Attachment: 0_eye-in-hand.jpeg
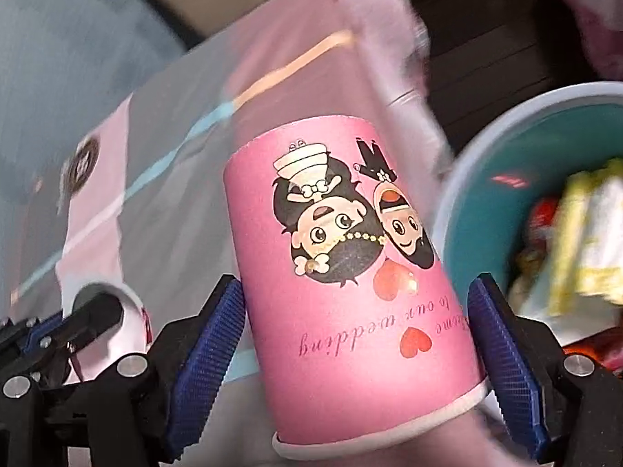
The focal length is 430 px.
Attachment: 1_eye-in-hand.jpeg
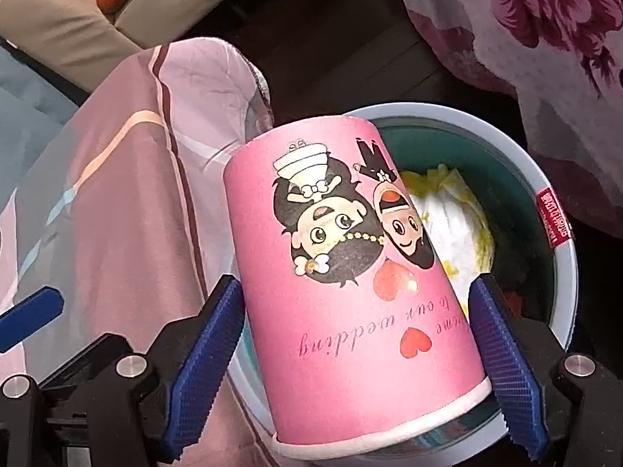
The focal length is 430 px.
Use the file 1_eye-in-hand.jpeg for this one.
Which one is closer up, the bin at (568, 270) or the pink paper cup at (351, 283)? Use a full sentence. Looking at the bin at (568, 270) and the pink paper cup at (351, 283), the camera sits closer to the pink paper cup.
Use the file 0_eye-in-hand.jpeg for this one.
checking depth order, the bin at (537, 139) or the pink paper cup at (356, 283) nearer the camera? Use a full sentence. The nearer to the camera, of the bin at (537, 139) and the pink paper cup at (356, 283), is the pink paper cup.
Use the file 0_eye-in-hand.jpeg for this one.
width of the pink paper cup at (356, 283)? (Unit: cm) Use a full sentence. The true width of the pink paper cup at (356, 283) is 5 cm.
